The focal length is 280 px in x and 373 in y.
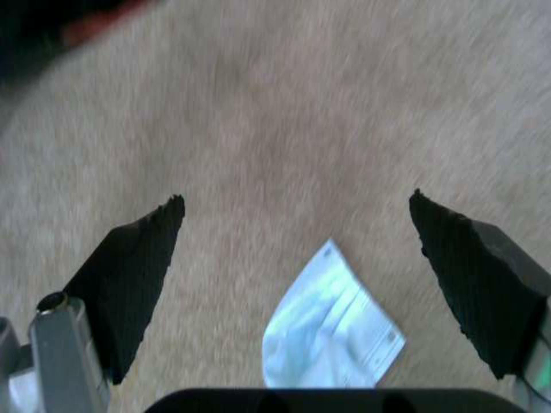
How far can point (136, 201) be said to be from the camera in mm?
345

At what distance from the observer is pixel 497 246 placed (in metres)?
0.083

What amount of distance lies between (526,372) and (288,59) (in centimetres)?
26.7

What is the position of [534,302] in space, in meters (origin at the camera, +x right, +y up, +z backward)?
(0.064, -0.017, -0.068)

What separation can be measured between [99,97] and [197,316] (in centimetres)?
28.5

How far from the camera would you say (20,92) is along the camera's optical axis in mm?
476

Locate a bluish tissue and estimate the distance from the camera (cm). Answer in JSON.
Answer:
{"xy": [330, 327], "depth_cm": 23.3}

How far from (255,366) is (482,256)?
218 mm

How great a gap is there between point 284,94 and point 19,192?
44.6 cm

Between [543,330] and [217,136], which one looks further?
[217,136]

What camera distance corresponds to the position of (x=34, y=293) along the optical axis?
396 mm

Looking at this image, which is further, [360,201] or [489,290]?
[360,201]

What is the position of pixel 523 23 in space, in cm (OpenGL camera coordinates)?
(19.3, 10.8, -21.5)

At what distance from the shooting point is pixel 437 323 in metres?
0.212

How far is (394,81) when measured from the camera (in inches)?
9.71

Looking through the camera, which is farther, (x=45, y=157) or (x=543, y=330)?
(x=45, y=157)

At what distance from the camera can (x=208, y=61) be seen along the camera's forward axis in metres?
0.329

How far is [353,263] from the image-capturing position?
0.784 feet
